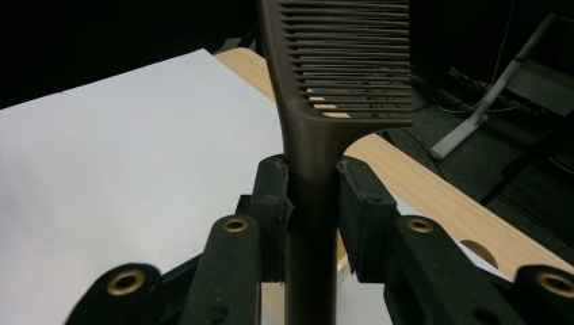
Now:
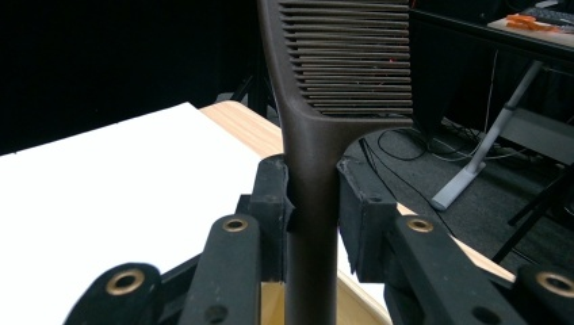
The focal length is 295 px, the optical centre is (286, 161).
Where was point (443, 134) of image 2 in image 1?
[449, 86]
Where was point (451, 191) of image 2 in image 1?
[450, 142]
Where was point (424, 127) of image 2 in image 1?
[431, 78]
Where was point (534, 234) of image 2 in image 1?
[522, 184]
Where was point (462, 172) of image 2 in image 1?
[463, 124]
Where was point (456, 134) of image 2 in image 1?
[464, 86]
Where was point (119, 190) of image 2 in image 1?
[153, 126]
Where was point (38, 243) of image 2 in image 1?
[96, 166]
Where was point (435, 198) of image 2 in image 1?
[434, 148]
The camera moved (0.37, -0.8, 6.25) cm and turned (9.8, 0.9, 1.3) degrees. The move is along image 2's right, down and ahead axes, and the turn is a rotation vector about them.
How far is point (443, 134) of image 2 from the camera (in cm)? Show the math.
In image 1: (449, 86)
Lens distortion: small
Without the rotation = (449, 86) rotated by (-9.8, -0.9, -1.3) degrees = (437, 135)
Disparity in x = 437 - 443 = -6 px, too small to triangulate
Estimated depth ≈ 169.9 cm
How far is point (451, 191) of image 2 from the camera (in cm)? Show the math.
In image 1: (450, 142)
Lens distortion: small
Without the rotation = (450, 142) rotated by (-9.8, -0.9, -1.3) degrees = (444, 189)
Disparity in x = 444 - 451 = -7 px, too small to triangulate
Estimated depth ≈ 130.9 cm
